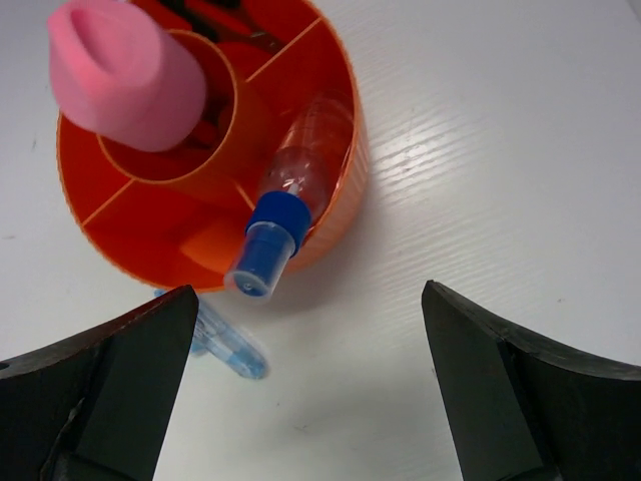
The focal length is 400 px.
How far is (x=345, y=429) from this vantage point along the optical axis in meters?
0.248

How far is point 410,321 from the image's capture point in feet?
0.801

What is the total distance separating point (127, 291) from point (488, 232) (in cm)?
24.7

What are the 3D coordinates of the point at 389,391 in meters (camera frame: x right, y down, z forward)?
(0.041, 0.091, 0.244)

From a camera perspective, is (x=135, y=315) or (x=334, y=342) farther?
(x=334, y=342)

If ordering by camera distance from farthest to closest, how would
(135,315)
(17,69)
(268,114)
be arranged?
(17,69) → (268,114) → (135,315)

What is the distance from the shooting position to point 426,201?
9.70 inches

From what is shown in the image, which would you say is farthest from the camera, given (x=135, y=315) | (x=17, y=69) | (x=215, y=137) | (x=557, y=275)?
(x=17, y=69)

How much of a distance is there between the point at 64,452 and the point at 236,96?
0.395 ft

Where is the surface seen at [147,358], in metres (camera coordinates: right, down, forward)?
(-0.048, 0.032, 0.108)

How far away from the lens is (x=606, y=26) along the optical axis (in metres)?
0.233

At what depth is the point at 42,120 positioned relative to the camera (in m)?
0.304

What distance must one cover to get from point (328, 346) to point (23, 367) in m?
0.192

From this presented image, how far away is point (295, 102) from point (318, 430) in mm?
197

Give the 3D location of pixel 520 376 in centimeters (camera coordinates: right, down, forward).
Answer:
(3.9, 2.6, 7.7)

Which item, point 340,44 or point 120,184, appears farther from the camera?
point 120,184

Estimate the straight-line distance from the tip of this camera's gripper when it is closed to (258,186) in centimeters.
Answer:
5.3

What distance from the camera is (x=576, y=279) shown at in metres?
0.228

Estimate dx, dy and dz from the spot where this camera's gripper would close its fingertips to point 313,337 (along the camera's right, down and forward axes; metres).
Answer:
(0.000, 0.041, 0.105)

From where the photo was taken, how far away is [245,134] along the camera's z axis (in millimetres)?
157

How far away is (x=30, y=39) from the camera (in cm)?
31.1

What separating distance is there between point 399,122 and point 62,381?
0.228 m

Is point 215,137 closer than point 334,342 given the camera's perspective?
Yes

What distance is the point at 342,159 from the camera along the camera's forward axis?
0.173m

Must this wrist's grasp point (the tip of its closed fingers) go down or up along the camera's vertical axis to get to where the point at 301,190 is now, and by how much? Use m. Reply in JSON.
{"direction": "up", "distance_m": 0.040}

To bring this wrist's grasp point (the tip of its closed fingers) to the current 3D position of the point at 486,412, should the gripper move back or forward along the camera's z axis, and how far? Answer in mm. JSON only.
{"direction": "back", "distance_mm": 55}

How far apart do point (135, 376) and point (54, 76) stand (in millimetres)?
92
